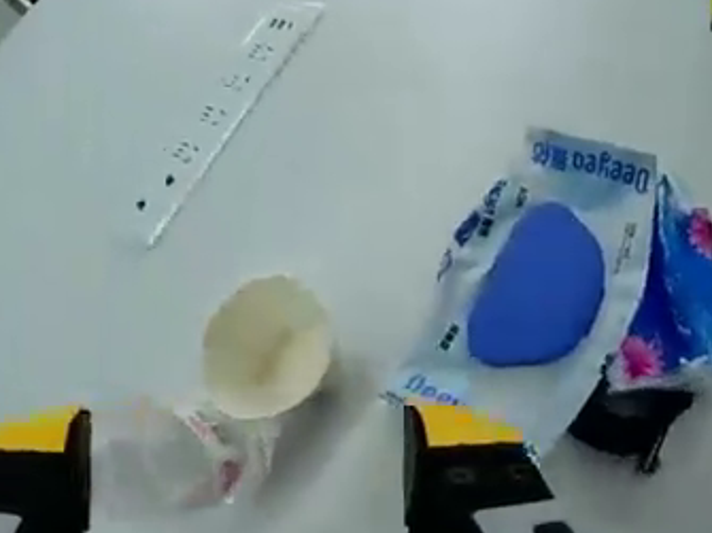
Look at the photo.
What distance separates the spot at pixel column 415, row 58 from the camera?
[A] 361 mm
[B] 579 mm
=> [A] 361 mm
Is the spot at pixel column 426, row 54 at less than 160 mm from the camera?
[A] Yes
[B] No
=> [B] No
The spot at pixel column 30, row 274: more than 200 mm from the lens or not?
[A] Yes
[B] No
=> [A] Yes
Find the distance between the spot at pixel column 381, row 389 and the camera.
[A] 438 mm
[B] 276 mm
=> [B] 276 mm
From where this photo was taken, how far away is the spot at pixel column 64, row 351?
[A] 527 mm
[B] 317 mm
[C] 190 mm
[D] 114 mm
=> [B] 317 mm
